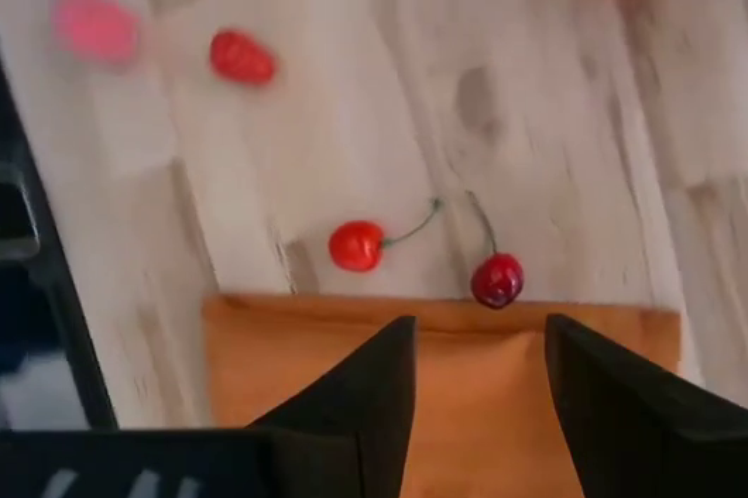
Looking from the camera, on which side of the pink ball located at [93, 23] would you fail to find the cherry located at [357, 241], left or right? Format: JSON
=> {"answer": "left"}
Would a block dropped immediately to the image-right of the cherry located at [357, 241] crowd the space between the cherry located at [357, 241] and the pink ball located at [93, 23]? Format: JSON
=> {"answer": "no"}
